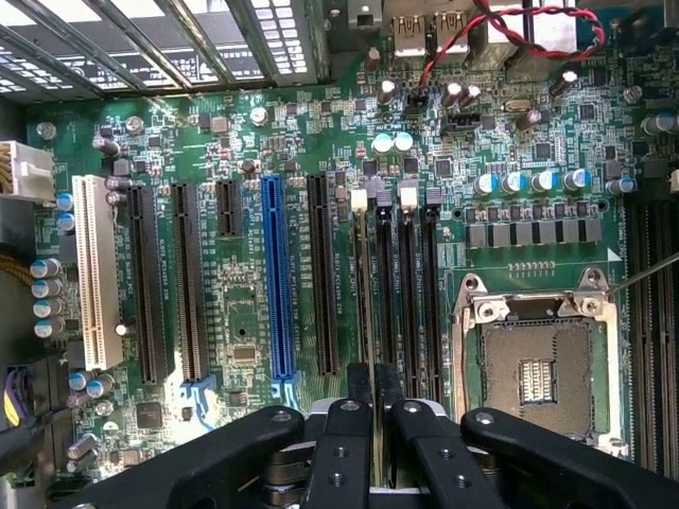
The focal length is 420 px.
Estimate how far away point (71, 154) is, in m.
0.195
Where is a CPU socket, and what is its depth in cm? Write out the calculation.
Position in the image: (542, 366)
Opposite edges: (453, 369), (619, 360)
Apparent size = √((619 - 453)² + (369 - 360)²) = 166 px
Actual size ≈ 7.7 cm
Distance from the camera = focal length · actual size / apparent size = 420 · 7.7 / 166 = 19.5 cm
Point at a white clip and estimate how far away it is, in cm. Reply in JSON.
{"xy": [360, 198], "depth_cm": 17.6}
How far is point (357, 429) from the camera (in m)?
0.099
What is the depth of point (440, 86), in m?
0.191
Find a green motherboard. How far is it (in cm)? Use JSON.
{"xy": [243, 308], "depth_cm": 19.7}
